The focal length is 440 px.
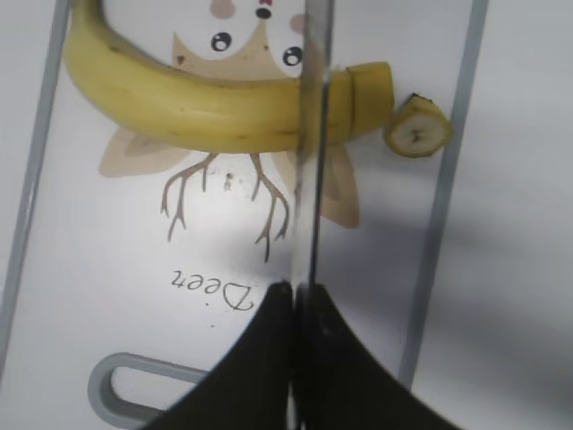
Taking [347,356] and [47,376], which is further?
[47,376]

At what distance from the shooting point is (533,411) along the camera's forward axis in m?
0.232

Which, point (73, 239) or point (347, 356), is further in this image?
point (73, 239)

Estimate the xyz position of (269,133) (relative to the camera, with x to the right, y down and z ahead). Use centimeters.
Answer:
(-0.8, -3.0, 19.9)

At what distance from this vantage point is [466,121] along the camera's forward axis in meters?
0.230

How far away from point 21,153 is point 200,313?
0.126m

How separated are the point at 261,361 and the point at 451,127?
16.6 cm

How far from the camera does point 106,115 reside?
0.692 feet

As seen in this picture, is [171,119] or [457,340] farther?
[457,340]

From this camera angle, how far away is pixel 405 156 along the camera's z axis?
0.222 m

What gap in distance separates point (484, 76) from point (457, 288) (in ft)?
0.365

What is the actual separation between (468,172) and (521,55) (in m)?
0.065

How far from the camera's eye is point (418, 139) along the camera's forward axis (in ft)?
0.700

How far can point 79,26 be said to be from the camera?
0.691 feet

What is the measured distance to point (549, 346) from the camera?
0.758 ft

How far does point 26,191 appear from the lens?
234 millimetres

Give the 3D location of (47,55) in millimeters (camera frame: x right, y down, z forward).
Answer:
(-125, -76, 232)

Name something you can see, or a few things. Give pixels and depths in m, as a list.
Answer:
- banana (197, 103): 0.197 m
